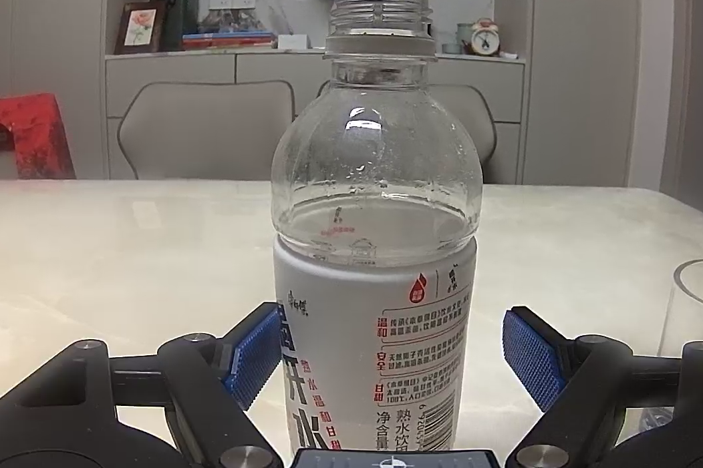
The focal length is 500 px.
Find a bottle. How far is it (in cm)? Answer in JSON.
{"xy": [377, 175], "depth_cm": 11.8}
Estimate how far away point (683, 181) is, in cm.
127.1
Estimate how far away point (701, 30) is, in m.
1.167
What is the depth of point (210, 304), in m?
0.328
